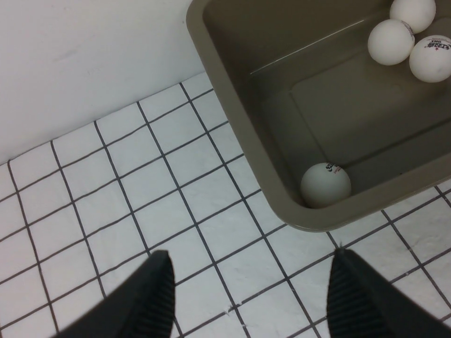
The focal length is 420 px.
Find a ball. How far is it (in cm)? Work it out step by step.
Position in the image: (391, 42)
Edge pixels: (371, 32), (410, 52)
Size in pixels = √((410 − 371)² + (52 − 32)²) = 44 px
Physical size ≈ 3.9 cm
Distance = focal length × physical size / size in pixels = 420 × 3.9 / 44 = 37.2 cm
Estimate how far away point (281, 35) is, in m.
0.40
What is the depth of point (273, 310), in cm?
33.5
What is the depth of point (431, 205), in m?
0.35
